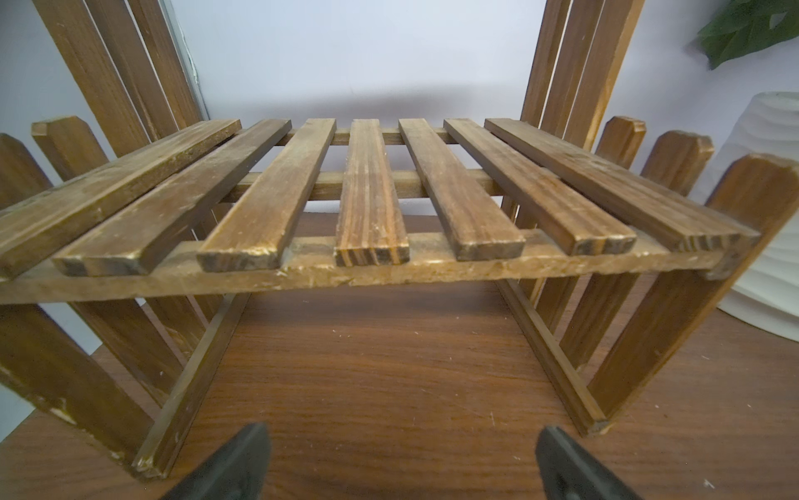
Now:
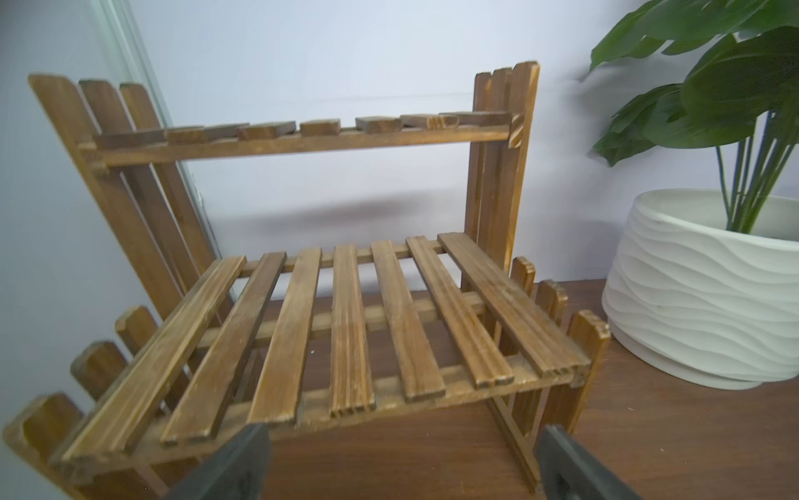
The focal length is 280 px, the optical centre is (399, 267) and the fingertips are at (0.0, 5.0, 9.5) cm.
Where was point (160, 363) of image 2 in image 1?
[94, 187]
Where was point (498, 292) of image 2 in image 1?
[583, 162]
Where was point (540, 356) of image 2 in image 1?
[674, 220]
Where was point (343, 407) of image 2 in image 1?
[358, 247]
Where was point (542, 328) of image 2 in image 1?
[663, 196]
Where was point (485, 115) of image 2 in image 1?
out of view
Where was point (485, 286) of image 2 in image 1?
[562, 157]
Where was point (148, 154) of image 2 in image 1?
out of view
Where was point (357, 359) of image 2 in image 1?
[381, 203]
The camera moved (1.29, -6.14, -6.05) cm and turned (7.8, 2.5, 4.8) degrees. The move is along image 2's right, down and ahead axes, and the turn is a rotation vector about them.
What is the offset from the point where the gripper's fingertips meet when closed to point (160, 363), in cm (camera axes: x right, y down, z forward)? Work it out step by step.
Match in image 1: (94, 187)
Lens distortion: small, but non-square pixels can throw off triangulation
Depth by eye ≈ 17.5 cm
Right of the camera ≈ -15.0 cm
Down from the camera ≈ 5.5 cm
From the fingertips = (right, down, depth) - fingertips = (-15.0, 5.5, 17.5) - (0.0, 5.0, 9.5) = (-15.0, 0.5, 8.0) cm
Is that point where the fingertips would close? no
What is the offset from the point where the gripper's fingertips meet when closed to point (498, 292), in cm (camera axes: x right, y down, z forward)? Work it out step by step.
Match in image 1: (583, 162)
Lens distortion: small
Corrected for the turn = (583, 162) rotated by (-7.8, -2.5, -4.8) degrees = (552, 192)
Parallax in y = 192 - 292 = -100 px
Pixels from centre = 192 - 267 = -75 px
Depth = (focal length · move down - pixels from centre · move ahead) / parallax = (280 · (-6.14) - (-75) · (-6.05)) / (-100) = (-1719.2 - 453.75) / (-100) = -2172.95 / (-100) = 21.7 cm
Right of the camera = (x - centre x) · depth / focal length = (498 - 399) · 21.7 / 280 = 7.7 cm
Down from the camera = (y - centre y) · depth / focal length = (292 - 267) · 21.7 / 280 = 1.9 cm
From the fingertips = (right, down, depth) - fingertips = (7.7, 1.9, 21.7) - (0.0, 5.0, 9.5) = (7.7, -3.1, 12.2) cm
Is that point where the fingertips would close? no
